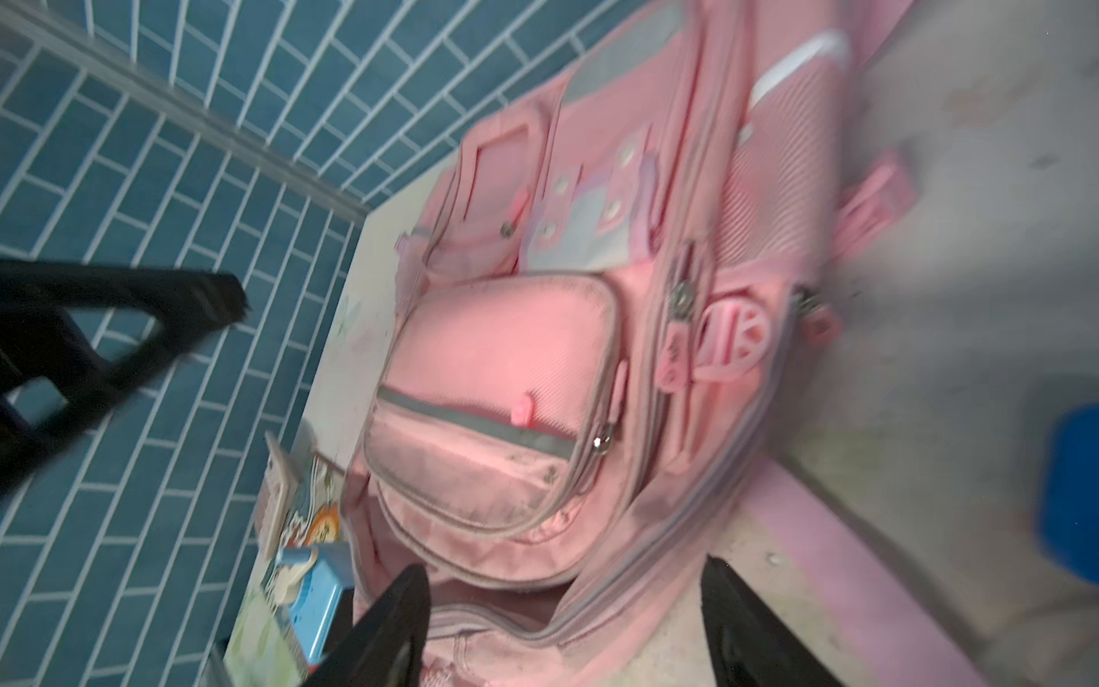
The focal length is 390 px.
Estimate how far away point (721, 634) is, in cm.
8.0
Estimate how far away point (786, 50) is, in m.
0.17
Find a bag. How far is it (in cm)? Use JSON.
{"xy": [616, 251], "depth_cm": 21.7}
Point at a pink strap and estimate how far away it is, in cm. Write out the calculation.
Location: (910, 654)
Opposite edges: (829, 616), (883, 566)
Size in the image = √((883 - 829)² + (616 - 566)²) = 74 px
Actual size ≈ 2.7 cm
Distance from the camera = focal length · actual size / size in the image = 390 · 2.7 / 74 = 14.2 cm
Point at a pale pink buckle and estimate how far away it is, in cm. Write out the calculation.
Location: (734, 327)
Opposite edges: (700, 335), (768, 346)
Size in the image = √((768 - 700)² + (346 - 335)²) = 69 px
Actual size ≈ 2.8 cm
Distance from the camera = focal length · actual size / size in the image = 390 · 2.8 / 69 = 15.8 cm
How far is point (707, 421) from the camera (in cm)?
16.8
